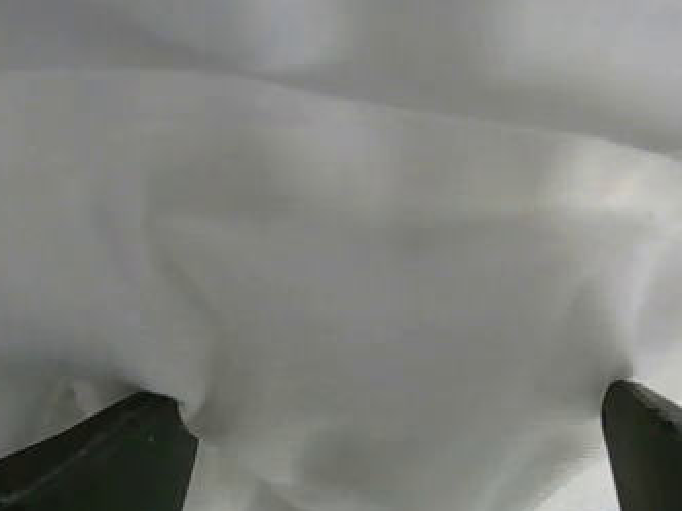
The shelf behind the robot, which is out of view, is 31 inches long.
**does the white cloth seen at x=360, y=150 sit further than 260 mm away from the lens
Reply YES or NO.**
NO

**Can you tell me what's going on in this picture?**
A gripper's two dark fingertips are up against a wrinkled white cloth that fills almost the whole view.

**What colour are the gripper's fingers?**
Black

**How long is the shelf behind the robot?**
31 inches

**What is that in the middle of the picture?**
A piece of cloth

